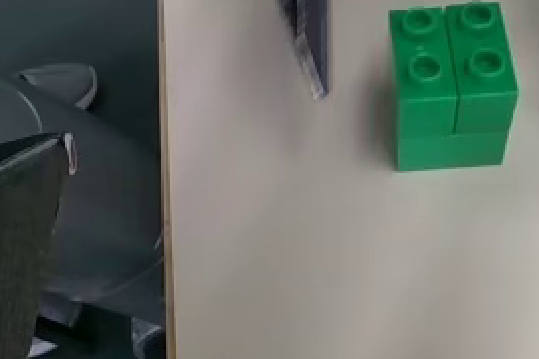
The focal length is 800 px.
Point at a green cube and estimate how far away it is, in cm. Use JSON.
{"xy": [420, 45], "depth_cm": 20.9}
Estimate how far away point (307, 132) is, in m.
0.245
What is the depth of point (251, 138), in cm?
24.6
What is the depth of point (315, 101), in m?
0.252
